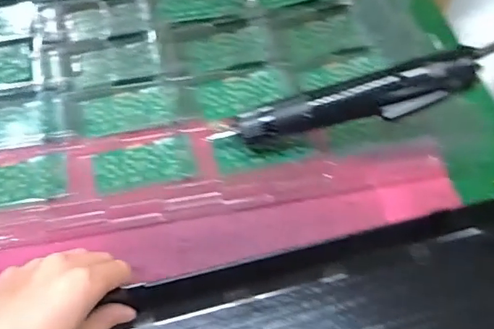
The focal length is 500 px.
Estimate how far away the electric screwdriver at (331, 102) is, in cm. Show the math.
Edge pixels: (215, 139), (478, 59)
Physical size parallel to the image plane ≈ 23.7 cm
Size in pixels = √((478 − 215)² + (139 − 59)²) = 275 px
Distance from the camera = focal length × physical size ÷ size in pixels = 500 × 23.7 ÷ 275 = 43.1 cm
